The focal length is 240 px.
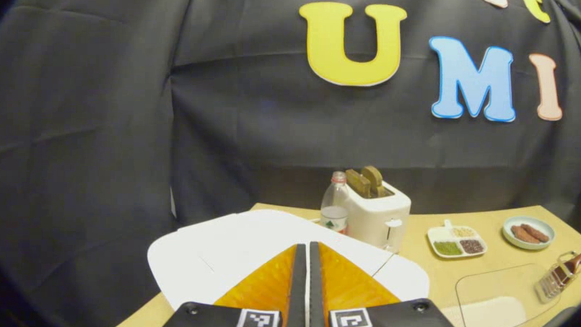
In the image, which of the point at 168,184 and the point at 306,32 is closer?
the point at 306,32

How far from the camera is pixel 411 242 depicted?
544mm

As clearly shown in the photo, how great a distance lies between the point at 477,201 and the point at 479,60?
0.581m

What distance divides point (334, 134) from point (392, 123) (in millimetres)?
191

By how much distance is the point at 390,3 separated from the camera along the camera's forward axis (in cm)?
55.2

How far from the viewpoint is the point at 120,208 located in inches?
24.72

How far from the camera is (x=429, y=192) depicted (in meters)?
0.678

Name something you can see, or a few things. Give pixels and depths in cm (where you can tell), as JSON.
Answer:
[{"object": "small bottle", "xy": [335, 205], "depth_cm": 53.7}, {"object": "white rice cooker", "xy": [220, 250]}, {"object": "white toaster", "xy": [377, 215], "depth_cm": 46.5}]

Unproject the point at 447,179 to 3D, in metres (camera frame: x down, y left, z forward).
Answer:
(0.074, -0.525, 0.649)

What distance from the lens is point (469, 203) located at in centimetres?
64.7

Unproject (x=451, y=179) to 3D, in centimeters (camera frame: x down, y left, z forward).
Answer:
(7.5, -54.2, 64.4)

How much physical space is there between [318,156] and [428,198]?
0.421 m

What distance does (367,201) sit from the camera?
0.499m

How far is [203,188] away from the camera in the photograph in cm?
88.2

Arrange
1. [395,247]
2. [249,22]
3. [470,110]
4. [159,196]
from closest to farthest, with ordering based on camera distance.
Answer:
[395,247] < [470,110] < [249,22] < [159,196]

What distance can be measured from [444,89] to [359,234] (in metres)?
0.563

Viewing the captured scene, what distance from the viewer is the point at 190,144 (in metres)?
0.852

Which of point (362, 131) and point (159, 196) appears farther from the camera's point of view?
point (159, 196)
